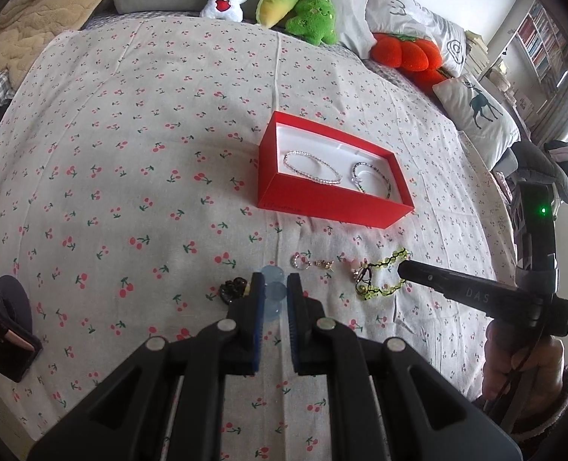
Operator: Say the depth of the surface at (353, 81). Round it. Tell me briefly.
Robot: The surface at (353, 81) appears at a camera distance of 41cm.
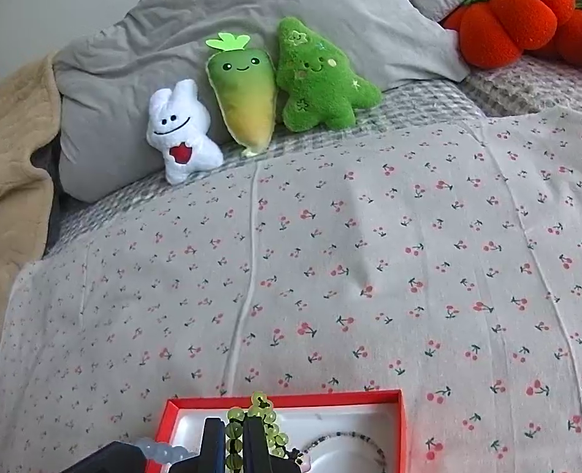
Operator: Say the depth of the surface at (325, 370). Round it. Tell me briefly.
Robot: The surface at (325, 370) appears at a camera distance of 29cm.
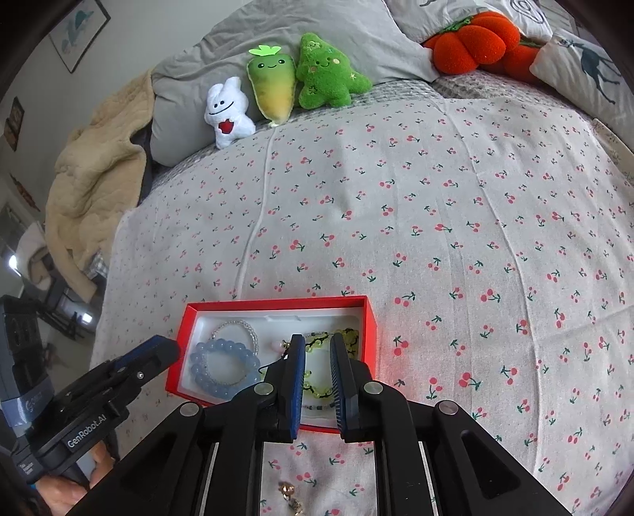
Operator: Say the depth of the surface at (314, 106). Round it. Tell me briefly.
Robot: The surface at (314, 106) appears at a camera distance of 44cm.
